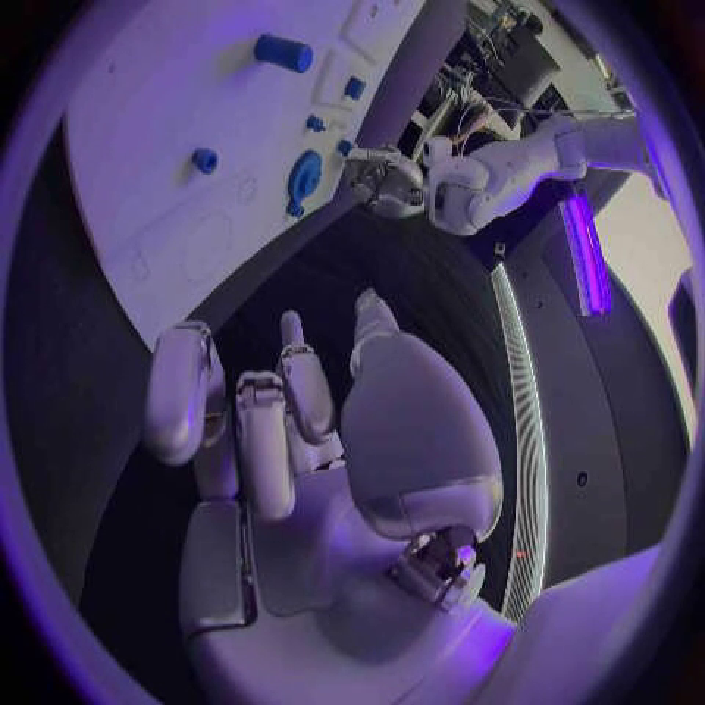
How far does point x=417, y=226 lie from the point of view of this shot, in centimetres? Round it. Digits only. 143
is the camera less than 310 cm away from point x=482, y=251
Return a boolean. True
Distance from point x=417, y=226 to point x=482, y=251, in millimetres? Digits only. 1279
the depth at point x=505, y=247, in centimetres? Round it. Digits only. 183
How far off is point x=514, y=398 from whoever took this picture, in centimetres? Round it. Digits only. 120
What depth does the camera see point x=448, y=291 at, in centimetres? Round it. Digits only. 126
